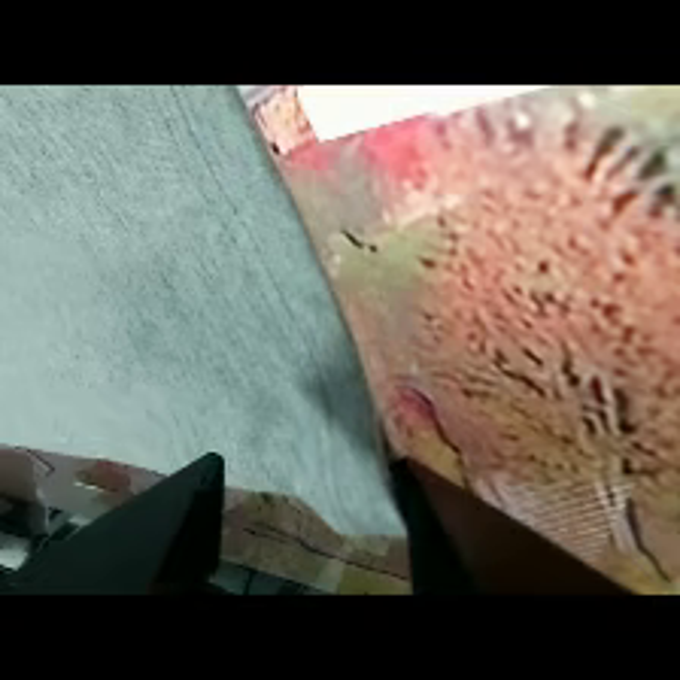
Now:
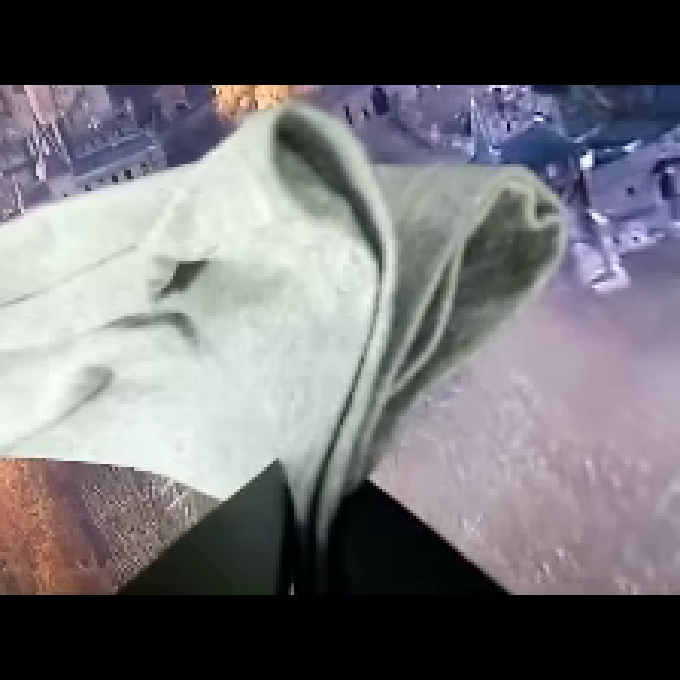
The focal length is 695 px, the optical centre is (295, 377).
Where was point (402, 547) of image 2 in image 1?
on the gripper
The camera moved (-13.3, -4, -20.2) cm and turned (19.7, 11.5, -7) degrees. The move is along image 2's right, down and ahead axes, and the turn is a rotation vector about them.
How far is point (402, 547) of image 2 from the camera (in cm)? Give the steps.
Same point in image 1: it moves with the camera, so can't triangulate
Depth ≈ 11.4 cm
